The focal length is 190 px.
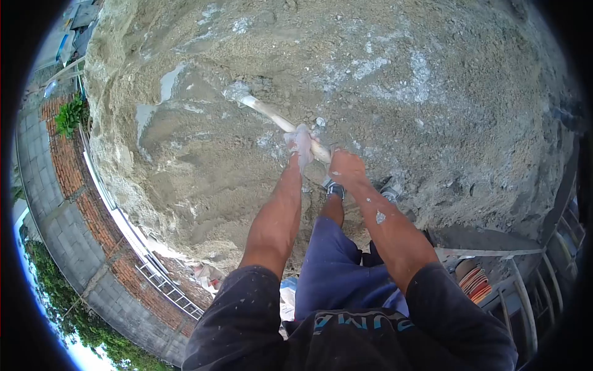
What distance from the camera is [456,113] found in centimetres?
48.0

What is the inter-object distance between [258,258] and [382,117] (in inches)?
27.19

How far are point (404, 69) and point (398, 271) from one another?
0.686 metres

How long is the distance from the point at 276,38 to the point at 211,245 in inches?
36.76

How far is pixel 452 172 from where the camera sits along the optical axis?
66.3cm

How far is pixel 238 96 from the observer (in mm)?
630

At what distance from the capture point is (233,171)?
0.932 metres

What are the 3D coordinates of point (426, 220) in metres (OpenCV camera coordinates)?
(0.715, 0.230, 0.900)

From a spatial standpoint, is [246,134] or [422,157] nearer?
[422,157]

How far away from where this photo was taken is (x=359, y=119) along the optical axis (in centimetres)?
77.8

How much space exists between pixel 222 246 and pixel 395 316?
832mm

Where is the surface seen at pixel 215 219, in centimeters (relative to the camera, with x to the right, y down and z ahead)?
(-40.3, 18.4, 81.9)

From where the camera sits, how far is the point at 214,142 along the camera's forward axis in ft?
2.713

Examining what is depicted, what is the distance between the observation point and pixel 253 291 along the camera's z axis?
211 millimetres

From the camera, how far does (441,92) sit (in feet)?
1.646

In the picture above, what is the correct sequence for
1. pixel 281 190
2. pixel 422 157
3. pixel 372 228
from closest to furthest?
pixel 372 228
pixel 281 190
pixel 422 157

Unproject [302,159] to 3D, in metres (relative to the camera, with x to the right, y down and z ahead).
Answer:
(0.004, -0.052, 0.463)

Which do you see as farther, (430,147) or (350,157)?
(430,147)

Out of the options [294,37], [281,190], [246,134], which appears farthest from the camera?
[246,134]

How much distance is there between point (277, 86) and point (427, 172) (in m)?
0.721

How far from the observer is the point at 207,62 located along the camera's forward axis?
551 millimetres

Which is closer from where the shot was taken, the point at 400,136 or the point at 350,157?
the point at 350,157

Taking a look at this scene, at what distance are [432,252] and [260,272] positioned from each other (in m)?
0.264
